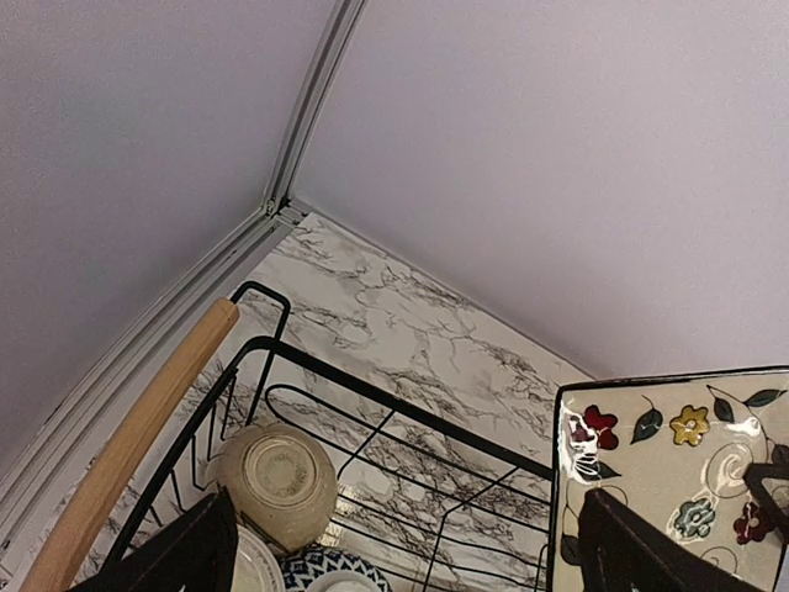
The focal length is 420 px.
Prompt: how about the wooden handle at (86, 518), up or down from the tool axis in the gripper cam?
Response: down

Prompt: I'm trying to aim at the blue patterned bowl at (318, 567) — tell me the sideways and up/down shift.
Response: left 65 millimetres and down 207 millimetres

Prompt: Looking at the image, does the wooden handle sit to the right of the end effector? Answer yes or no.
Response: no

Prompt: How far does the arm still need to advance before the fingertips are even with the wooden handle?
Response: 14 millimetres

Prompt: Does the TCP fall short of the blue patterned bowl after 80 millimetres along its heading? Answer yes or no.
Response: yes

